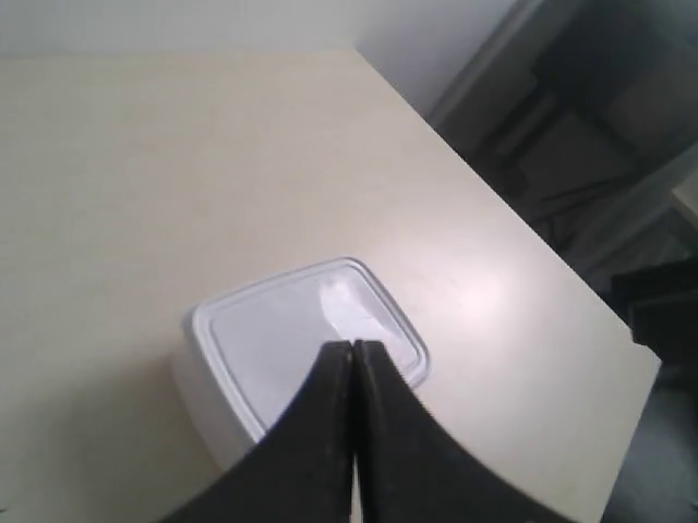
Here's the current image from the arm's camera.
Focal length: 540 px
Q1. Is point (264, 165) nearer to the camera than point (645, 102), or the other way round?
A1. Point (264, 165).

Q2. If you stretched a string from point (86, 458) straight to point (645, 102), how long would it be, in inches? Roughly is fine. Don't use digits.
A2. Eighty-four inches.

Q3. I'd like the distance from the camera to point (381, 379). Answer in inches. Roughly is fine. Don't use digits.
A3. Four inches.

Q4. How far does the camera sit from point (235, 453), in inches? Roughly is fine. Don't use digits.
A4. Fourteen inches.

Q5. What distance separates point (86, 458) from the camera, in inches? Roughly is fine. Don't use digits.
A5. Thirteen inches.

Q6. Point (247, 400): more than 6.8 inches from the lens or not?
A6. Yep.

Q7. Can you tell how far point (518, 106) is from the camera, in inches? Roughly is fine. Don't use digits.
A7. Ninety-one inches.

